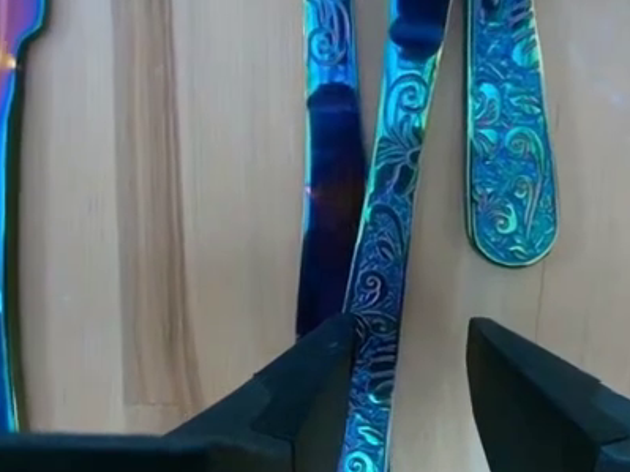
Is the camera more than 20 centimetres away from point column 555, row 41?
No
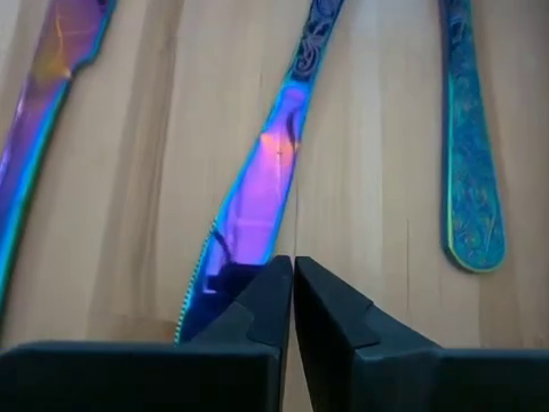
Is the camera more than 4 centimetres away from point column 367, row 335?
Yes
